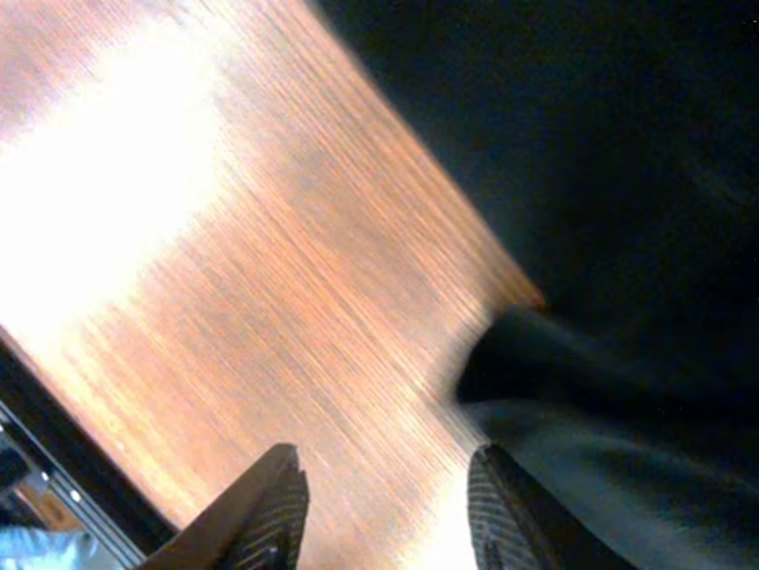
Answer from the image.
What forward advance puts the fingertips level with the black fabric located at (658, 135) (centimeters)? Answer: 2.3 centimeters ahead.
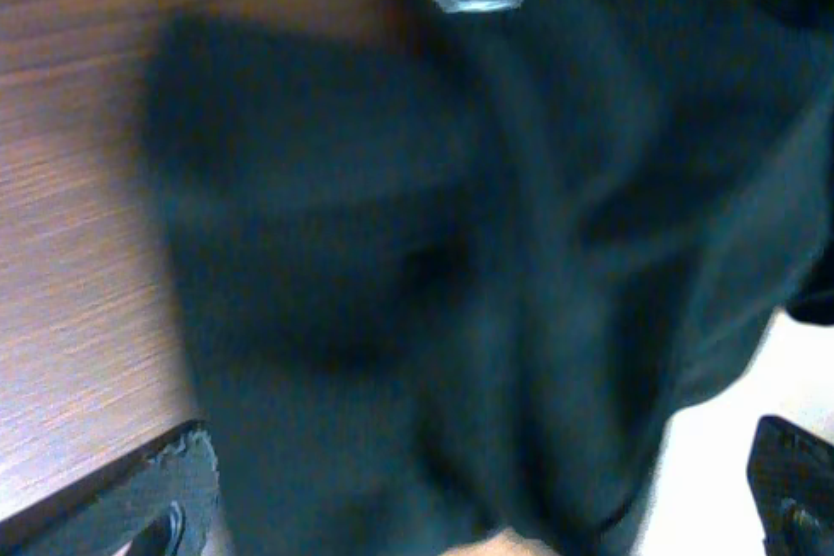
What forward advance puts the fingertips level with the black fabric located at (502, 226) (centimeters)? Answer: 8.3 centimeters ahead.
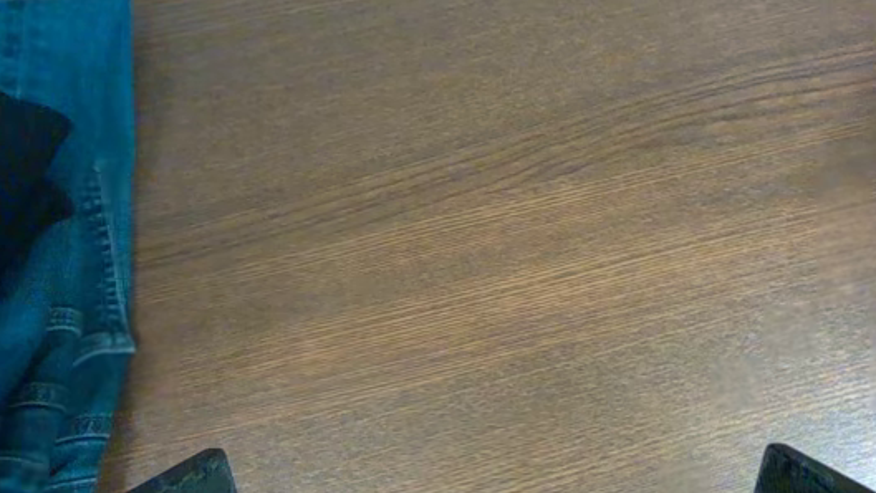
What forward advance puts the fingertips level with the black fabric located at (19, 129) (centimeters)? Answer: 21.5 centimeters ahead.
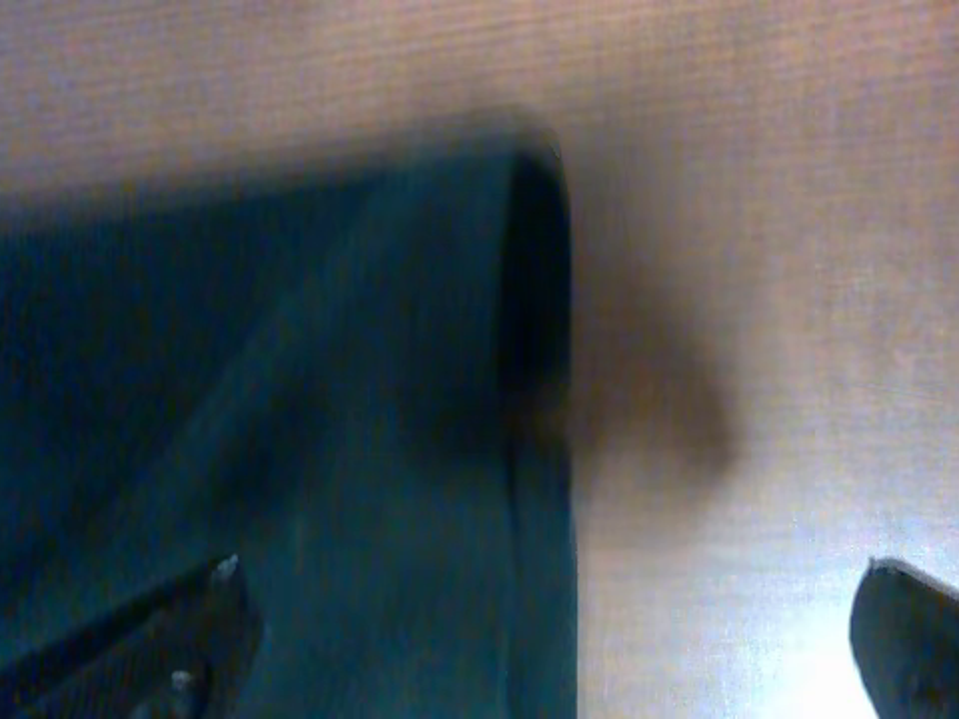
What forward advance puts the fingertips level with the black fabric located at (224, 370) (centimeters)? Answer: 4.9 centimeters ahead.
